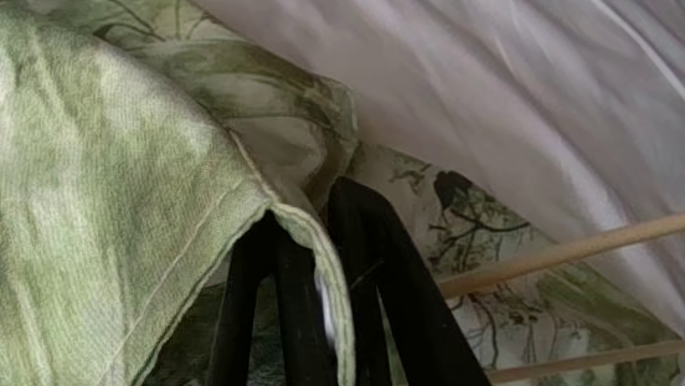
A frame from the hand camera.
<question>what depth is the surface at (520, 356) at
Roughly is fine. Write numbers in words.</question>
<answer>fourteen inches</answer>
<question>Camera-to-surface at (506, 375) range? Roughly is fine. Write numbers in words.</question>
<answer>fourteen inches</answer>
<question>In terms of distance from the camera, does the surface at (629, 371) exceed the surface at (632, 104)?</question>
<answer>no</answer>
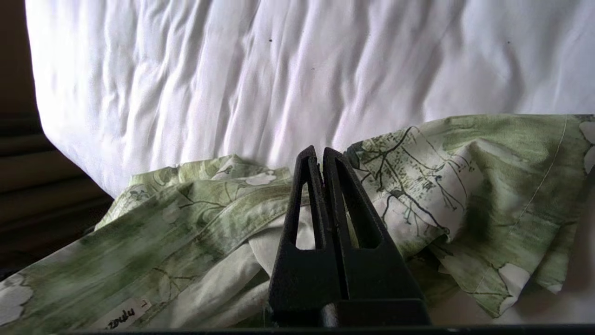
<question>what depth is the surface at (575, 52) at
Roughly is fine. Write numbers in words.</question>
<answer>seven inches</answer>
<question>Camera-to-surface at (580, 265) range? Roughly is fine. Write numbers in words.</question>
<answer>eight inches</answer>
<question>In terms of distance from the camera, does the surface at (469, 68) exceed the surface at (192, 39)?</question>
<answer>no</answer>
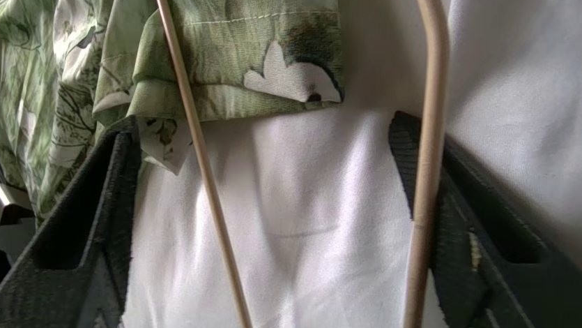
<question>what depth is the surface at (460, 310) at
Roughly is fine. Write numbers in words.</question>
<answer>four inches</answer>
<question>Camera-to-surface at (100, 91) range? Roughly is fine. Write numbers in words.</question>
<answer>eight inches</answer>
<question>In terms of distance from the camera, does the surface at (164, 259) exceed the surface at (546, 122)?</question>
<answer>yes</answer>
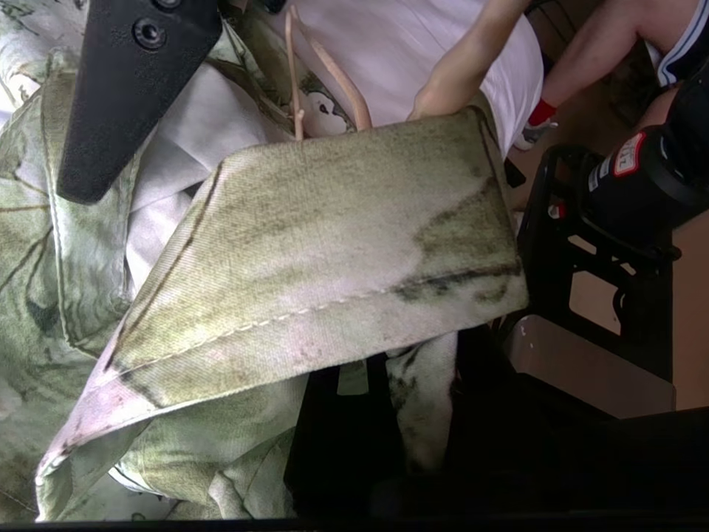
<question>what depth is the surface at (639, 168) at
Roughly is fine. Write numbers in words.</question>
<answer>fifteen inches</answer>
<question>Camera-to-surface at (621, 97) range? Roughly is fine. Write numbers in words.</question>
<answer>sixty-five inches</answer>
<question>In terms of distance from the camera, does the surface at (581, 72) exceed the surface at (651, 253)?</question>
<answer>yes</answer>
